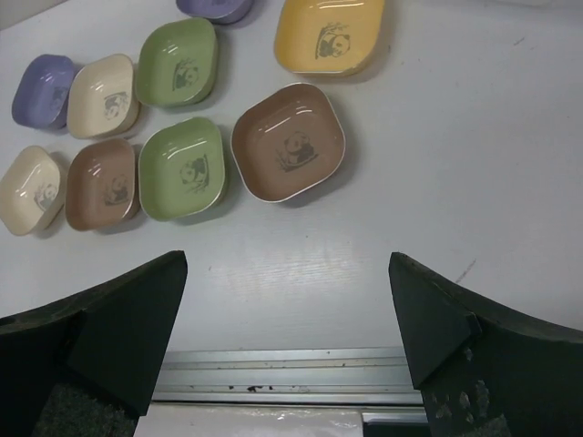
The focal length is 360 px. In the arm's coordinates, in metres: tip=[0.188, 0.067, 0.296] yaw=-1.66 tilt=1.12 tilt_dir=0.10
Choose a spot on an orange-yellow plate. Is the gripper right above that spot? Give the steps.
Orange-yellow plate: pixel (326, 36)
Spot straight below the gripper: (387, 282)
Gap right in the picture ≈ -0.067 m
Gap up in the picture ≈ 0.339 m
Picture right, in the arm's axes = (cos(yaw), sin(yaw)) = (cos(-1.66), sin(-1.66)) = (-0.089, -0.996)
Picture up, in the arm's axes = (-sin(yaw), cos(yaw)) = (0.996, -0.089)
Move = gap right × picture right + gap up × picture up = -0.067 × (-0.089, -0.996) + 0.339 × (0.996, -0.089) = (0.344, 0.037) m
Target = tip + move = (0.188, 0.067) + (0.344, 0.037) = (0.532, 0.104) m
Distance to move = √(0.344² + 0.037²) = 0.346 m
Lined up (within 0.02 m)? 0.346 ≥ 0.02, so no
